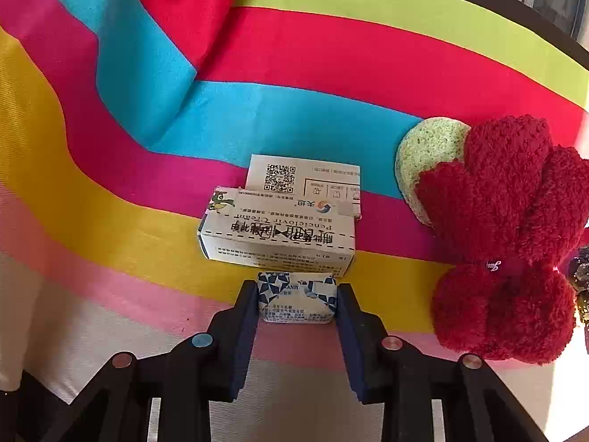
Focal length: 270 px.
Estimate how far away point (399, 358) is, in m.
0.069
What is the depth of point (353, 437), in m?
0.084
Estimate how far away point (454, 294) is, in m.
0.107
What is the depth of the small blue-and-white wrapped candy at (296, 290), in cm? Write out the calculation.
True size: about 2.3 cm
Endpoints: (295, 323), (297, 272)
Size in pixels = sqrt((297 - 295)^2 + (323 - 272)^2) = 51 px
Depth = focal length * true size / size in pixels = 270 * 2.3 / 51 = 12.2 cm
